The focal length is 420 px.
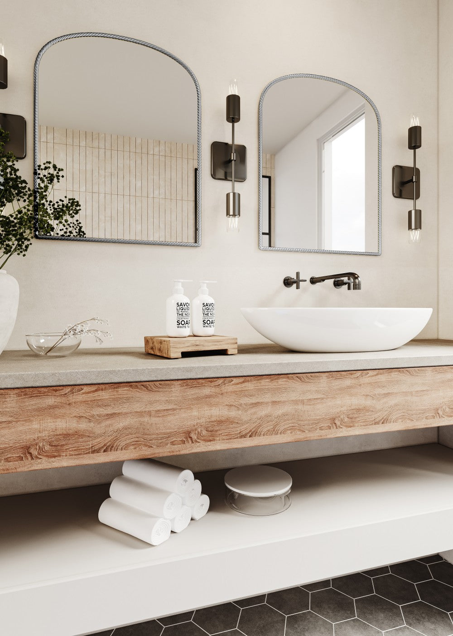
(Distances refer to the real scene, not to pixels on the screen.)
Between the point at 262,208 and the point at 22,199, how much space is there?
0.88 m

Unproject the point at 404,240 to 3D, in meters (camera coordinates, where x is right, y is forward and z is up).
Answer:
(0.83, 1.94, 0.36)

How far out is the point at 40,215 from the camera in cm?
141

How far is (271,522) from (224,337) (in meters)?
0.54

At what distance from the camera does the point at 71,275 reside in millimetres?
1470

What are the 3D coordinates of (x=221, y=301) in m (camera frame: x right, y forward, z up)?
(-0.02, 1.65, 0.07)

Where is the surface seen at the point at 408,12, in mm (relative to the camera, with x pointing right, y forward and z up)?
(847, 1931, 1420)

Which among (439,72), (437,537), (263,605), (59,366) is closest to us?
(59,366)

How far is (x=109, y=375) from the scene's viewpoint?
960 millimetres

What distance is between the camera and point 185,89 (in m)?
1.59

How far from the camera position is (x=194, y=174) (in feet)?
5.27

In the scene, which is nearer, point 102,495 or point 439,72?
point 102,495

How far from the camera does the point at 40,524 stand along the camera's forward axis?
46.3 inches

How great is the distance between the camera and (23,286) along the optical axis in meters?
1.42

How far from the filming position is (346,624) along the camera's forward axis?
136cm

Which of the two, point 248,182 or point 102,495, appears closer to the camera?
point 102,495

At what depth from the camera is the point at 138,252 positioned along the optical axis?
1.55m

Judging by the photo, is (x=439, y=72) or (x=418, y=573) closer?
(x=418, y=573)

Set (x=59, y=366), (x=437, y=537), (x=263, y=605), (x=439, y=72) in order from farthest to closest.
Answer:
(x=439, y=72)
(x=263, y=605)
(x=437, y=537)
(x=59, y=366)

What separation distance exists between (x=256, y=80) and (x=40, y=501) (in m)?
1.75

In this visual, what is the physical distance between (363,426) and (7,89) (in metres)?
1.57

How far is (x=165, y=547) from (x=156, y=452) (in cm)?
26

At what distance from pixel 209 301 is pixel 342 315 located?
15.8 inches
